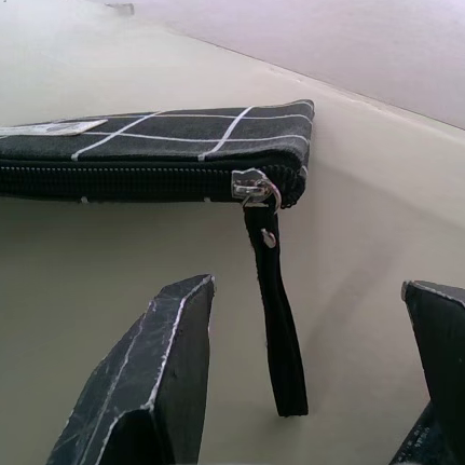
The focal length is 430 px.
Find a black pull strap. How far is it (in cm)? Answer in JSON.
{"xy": [286, 368], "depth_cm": 11.1}
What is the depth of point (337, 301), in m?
0.136
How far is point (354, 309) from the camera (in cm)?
13.3
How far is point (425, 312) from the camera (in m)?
0.090
